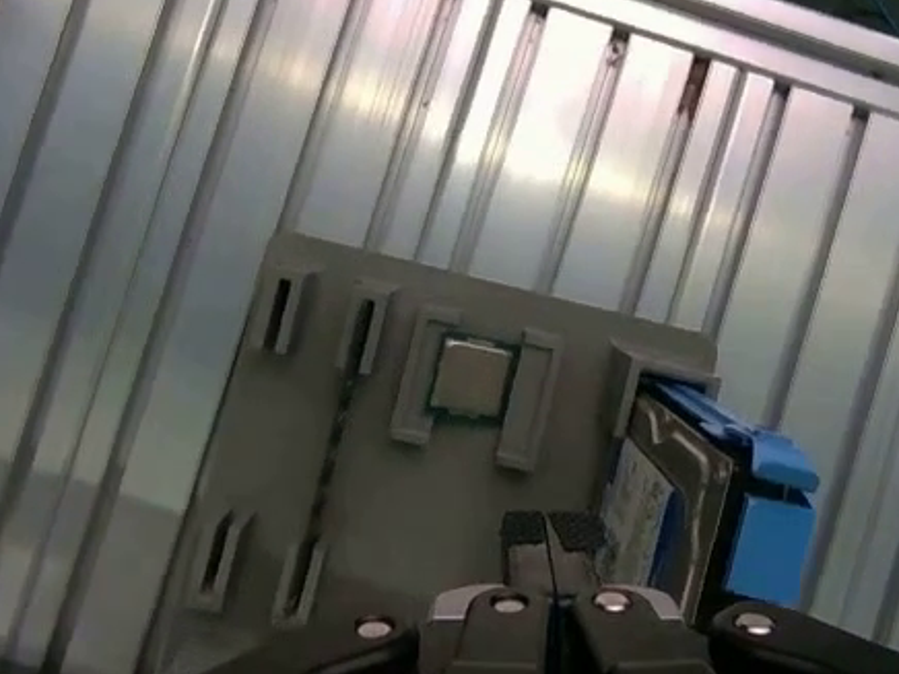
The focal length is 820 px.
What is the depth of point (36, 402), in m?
0.364
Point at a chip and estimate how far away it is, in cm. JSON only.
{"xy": [467, 374], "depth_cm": 35.5}
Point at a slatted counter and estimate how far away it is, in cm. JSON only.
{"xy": [155, 130], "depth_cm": 37.0}
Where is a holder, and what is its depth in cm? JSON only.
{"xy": [341, 545], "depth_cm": 36.1}
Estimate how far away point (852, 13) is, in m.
1.240
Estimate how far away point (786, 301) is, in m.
0.382
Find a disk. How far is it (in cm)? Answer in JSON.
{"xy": [652, 487], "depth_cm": 28.1}
